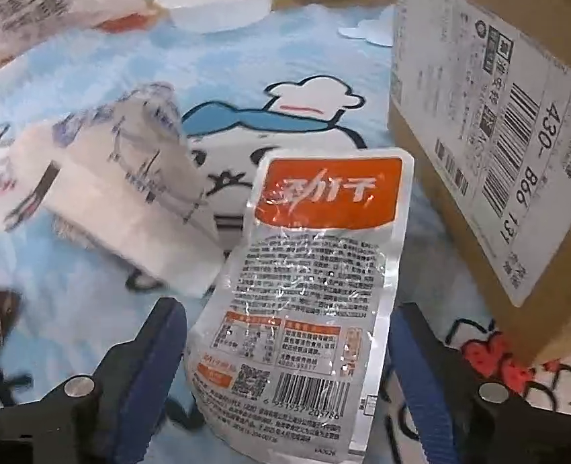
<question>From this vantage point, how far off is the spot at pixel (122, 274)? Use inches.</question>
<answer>6.5 in</answer>
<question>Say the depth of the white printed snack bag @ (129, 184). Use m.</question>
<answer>0.149 m</answer>
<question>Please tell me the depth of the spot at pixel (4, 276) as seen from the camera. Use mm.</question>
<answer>167 mm</answer>
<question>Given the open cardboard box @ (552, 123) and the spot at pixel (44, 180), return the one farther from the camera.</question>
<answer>The spot at pixel (44, 180)</answer>
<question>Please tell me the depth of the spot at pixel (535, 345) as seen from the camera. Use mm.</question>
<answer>109 mm</answer>
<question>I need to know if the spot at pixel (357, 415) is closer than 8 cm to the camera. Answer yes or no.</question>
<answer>No</answer>
